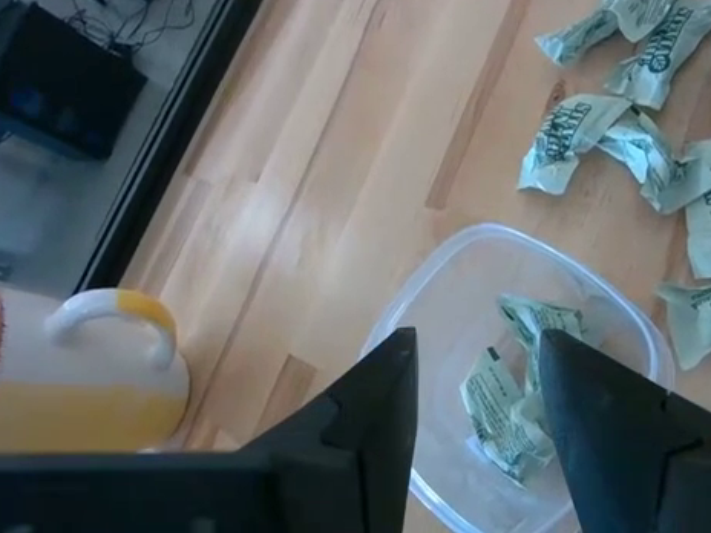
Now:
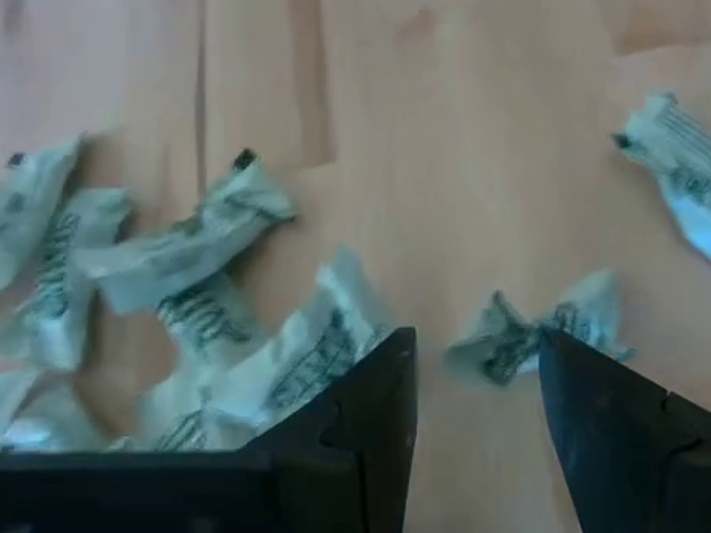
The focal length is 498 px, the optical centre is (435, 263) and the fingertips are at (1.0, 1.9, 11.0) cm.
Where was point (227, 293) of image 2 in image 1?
out of view
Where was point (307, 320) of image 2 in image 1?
out of view
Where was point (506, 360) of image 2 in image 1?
out of view
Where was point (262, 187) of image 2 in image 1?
out of view
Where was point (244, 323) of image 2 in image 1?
out of view
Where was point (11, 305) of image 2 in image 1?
[614, 60]
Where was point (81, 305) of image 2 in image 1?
[672, 71]
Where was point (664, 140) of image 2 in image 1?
out of view
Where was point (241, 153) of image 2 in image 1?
out of view
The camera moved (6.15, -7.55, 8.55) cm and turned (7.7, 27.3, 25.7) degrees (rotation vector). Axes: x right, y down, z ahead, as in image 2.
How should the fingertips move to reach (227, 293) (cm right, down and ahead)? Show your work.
Match in image 1: out of view, so can't triangulate
Depth by eye ≈ 13.7 cm
Right of the camera = (x - centre x) * depth / focal length = (227 - 435) * 13.7 / 498 = -5.7 cm
Down from the camera = (y - centre y) * depth / focal length = (293 - 263) * 13.7 / 498 = 0.8 cm
Offset = (right, down, depth) - fingertips = (-5.7, 0.8, 13.7) - (1.0, 1.9, 11.0) = (-6.7, -1.1, 2.7) cm
Between the fingers? no
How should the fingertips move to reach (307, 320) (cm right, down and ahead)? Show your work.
Match in image 1: out of view, so can't triangulate
Depth by eye ≈ 12.1 cm
Right of the camera = (x - centre x) * depth / focal length = (307 - 435) * 12.1 / 498 = -3.1 cm
Down from the camera = (y - centre y) * depth / focal length = (320 - 263) * 12.1 / 498 = 1.4 cm
Offset = (right, down, depth) - fingertips = (-3.1, 1.4, 12.1) - (1.0, 1.9, 11.0) = (-4.1, -0.5, 1.1) cm
Between the fingers? maybe
